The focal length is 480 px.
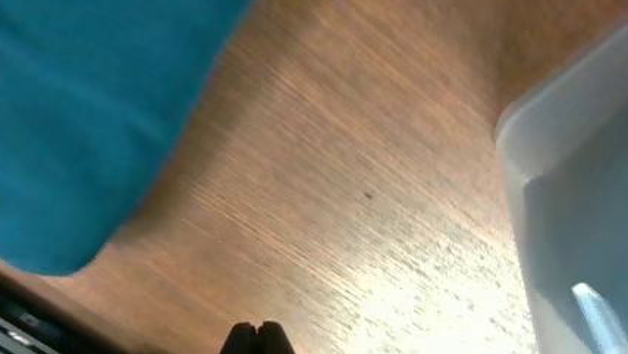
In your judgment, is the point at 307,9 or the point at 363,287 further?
the point at 363,287

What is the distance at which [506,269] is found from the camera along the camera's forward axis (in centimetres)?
22.9

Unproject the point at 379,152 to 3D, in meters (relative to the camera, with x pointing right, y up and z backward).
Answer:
(0.027, 0.011, -0.206)

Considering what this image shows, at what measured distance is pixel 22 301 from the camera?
28.1 cm

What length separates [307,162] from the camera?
0.213 m

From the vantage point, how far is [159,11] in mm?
138

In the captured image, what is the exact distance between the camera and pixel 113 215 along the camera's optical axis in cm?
19.4

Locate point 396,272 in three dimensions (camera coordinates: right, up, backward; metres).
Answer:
(0.040, -0.046, -0.237)

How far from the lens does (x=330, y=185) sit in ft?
0.712

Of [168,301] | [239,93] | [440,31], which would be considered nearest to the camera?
[440,31]

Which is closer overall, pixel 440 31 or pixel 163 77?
pixel 163 77

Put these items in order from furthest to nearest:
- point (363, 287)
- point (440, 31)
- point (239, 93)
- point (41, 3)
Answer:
point (363, 287)
point (239, 93)
point (440, 31)
point (41, 3)

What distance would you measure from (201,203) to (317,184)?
59 mm

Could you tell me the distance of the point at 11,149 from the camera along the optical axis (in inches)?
6.62

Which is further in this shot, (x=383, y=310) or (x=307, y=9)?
(x=383, y=310)

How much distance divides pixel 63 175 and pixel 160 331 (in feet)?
0.471

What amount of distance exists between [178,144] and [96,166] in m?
0.048

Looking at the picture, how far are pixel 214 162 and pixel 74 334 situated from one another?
16.8cm

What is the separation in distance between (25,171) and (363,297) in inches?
6.61

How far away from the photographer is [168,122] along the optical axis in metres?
0.170

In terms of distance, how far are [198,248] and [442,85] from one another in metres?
0.142

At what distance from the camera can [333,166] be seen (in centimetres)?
21.2

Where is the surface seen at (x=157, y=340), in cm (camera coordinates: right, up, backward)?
(-9.7, -10.1, -28.6)
